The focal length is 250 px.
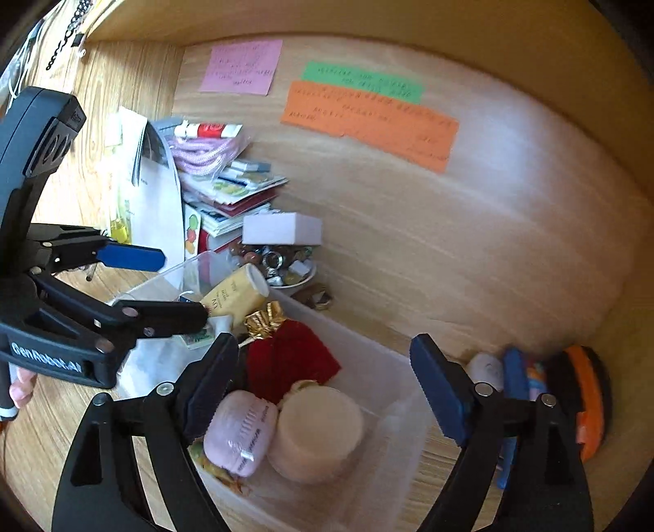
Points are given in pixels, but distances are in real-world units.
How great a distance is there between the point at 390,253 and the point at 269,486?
27.4 centimetres

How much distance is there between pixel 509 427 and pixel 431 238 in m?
0.243

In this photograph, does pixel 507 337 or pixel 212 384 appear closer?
pixel 212 384

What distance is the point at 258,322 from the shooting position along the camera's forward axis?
0.648 ft

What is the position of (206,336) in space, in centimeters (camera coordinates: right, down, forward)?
(-8.7, 4.7, 17.1)

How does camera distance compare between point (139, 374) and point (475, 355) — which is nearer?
point (139, 374)

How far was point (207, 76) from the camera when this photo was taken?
0.938 feet

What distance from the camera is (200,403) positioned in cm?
6.8

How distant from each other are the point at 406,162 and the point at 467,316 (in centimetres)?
20.3

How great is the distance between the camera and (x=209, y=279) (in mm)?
264

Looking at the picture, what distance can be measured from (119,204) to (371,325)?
1.336 feet

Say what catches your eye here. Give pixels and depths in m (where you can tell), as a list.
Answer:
- cream sunscreen tube (236, 293): 0.201 m
- red velvet pouch (292, 357): 0.198 m
- clear plastic bin (388, 364)
- pink packet (240, 431): 0.123 m
- orange-black case (584, 400)
- cream round tin (318, 431): 0.133 m

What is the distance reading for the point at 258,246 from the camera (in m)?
0.295

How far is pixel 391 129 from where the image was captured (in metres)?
0.236

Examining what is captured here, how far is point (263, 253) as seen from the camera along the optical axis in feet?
0.938

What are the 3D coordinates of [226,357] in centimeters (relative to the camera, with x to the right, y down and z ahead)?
(-3.9, 3.4, 9.4)

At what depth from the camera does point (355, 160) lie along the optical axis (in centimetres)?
27.0

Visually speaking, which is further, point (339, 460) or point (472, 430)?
point (339, 460)
